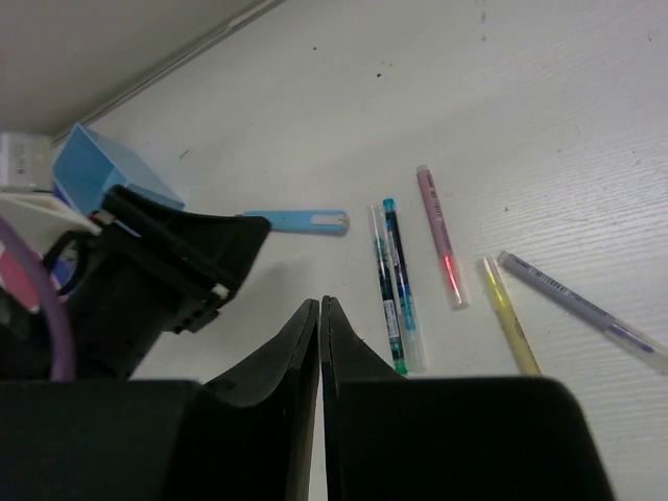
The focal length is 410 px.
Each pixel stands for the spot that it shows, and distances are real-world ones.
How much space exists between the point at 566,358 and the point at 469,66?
0.805 ft

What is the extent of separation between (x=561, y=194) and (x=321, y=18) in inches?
12.46

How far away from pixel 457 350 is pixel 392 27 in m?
0.306

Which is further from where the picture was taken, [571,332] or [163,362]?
[163,362]

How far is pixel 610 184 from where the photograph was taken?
27.9 cm

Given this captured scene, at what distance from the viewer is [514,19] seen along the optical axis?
0.339m

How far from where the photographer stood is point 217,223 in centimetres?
29.7

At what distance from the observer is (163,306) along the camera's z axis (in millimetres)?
256

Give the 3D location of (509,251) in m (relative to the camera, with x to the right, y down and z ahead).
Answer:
(0.128, -0.002, 0.302)

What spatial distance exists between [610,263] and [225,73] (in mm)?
456

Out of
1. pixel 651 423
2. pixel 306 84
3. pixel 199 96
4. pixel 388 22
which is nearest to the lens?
pixel 651 423

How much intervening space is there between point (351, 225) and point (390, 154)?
72 mm

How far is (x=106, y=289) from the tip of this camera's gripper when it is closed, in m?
0.153

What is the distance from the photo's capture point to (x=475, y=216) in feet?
1.047

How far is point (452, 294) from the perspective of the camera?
31.5 cm

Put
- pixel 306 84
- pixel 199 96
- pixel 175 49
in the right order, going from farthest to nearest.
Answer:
pixel 175 49
pixel 199 96
pixel 306 84

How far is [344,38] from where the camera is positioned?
1.389 feet

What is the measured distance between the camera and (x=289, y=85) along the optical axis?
1.467 ft

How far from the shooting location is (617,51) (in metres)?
0.295

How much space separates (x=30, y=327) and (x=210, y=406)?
7.77 inches

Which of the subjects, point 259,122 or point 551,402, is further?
point 259,122

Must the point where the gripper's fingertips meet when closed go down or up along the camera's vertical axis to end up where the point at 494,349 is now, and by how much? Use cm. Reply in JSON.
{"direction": "down", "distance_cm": 4.9}

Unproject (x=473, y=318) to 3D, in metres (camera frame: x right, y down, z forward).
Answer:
(0.101, 0.048, 0.304)

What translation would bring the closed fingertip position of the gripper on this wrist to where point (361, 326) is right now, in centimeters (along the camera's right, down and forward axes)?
(2.7, 4.1, 19.6)

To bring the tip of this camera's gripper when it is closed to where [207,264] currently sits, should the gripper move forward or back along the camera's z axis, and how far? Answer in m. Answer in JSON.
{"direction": "forward", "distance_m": 0.111}

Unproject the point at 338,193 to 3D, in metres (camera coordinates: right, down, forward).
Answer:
(0.003, -0.056, 0.385)

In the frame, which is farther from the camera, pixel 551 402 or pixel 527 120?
pixel 527 120
